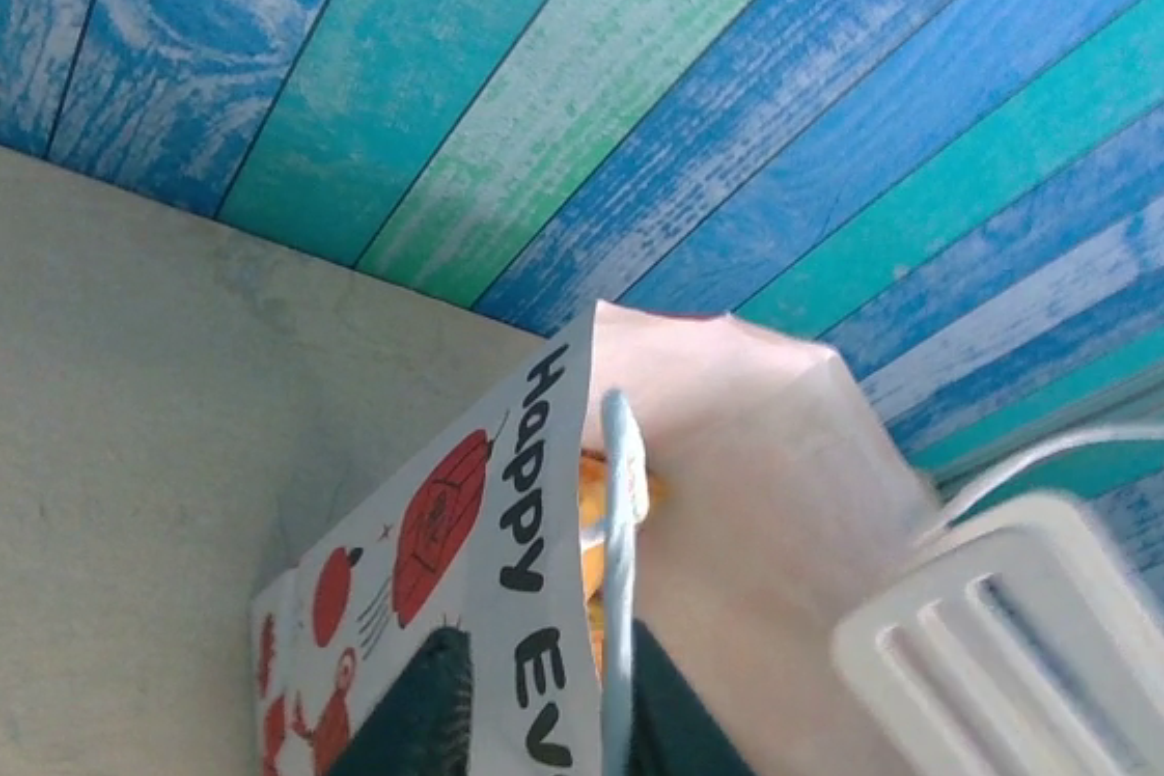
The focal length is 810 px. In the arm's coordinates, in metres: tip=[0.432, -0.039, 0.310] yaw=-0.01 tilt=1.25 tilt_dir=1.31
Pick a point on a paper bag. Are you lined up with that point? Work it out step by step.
Paper bag: pixel (793, 507)
Spot straight below the gripper: below the picture
Error right in the picture: about 0.153 m
Error up in the picture: about 0.107 m
Picture right, in the arm's axes = (cos(yaw), sin(yaw)) = (cos(-0.01), sin(-0.01)) = (1.000, -0.010)
Picture up, in the arm's axes = (-sin(yaw), cos(yaw)) = (0.010, 1.000)
Move = error right * picture right + error up * picture up = 0.153 * (1.000, -0.010) + 0.107 * (0.010, 1.000) = (0.154, 0.105) m
New position = tip + move = (0.432, -0.039) + (0.154, 0.105) = (0.586, 0.066) m
Length of the move = sqrt(0.154^2 + 0.105^2) = 0.186 m
Lined up (within 0.02 m)? 0.186 >= 0.02, so no
